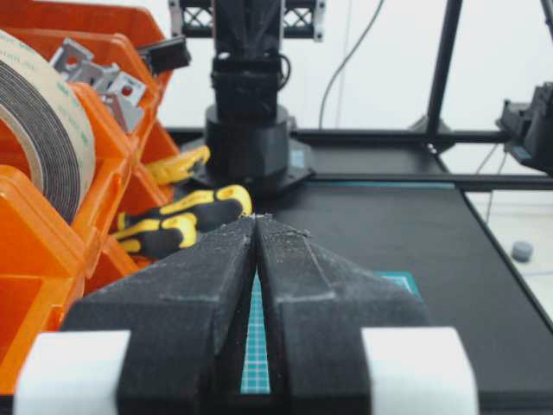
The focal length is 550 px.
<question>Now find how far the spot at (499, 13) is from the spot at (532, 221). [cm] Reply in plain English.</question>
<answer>As the crow flies, the spot at (532, 221) to the spot at (499, 13) is 87.4 cm.</answer>
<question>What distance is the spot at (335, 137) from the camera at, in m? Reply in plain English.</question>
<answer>The distance from the camera to the spot at (335, 137) is 0.937 m.</answer>
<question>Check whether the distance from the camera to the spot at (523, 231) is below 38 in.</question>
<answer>no</answer>
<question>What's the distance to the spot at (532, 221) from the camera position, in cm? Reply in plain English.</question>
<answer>From the viewpoint of this photo, the spot at (532, 221) is 221.9 cm away.</answer>
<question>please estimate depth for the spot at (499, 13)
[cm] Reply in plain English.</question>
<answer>Along the camera's viewing axis, the spot at (499, 13) is 179.5 cm out.</answer>
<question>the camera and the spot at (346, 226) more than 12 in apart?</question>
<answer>yes</answer>
